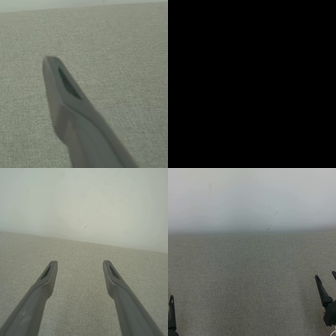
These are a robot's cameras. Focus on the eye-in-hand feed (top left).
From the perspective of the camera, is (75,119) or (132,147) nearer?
(75,119)

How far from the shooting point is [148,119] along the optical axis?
0.269 m

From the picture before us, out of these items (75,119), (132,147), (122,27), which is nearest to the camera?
(75,119)

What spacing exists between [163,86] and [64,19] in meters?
0.176

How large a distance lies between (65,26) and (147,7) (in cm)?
14.7

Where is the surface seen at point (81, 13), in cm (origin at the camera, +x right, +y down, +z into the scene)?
(-0.2, -11.2, 42.7)

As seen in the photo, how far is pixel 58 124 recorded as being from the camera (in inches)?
3.58

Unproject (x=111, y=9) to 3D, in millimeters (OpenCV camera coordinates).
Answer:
(43, -117, 439)

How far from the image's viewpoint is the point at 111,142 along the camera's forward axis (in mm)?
76

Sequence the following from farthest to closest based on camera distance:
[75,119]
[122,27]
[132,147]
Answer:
[122,27] → [132,147] → [75,119]

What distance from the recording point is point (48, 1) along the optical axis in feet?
1.883

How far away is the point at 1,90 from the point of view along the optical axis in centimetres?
26.9

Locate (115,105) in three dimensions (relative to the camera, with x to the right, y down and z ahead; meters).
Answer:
(0.028, 0.020, 0.275)

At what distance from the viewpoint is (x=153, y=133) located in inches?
10.21

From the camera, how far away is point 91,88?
28.6 centimetres

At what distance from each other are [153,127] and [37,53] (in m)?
0.146

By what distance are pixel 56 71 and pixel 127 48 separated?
260 mm

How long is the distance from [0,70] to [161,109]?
0.536 ft

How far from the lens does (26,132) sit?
0.238 metres

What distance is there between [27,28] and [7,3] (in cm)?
22.5

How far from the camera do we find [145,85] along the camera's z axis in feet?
0.987
